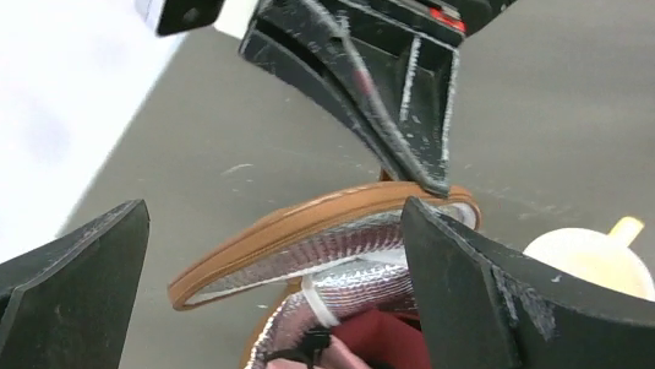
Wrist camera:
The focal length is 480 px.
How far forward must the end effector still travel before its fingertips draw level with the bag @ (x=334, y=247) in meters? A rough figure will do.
approximately 0.03 metres

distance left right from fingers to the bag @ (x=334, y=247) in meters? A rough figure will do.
right: 0.03 metres

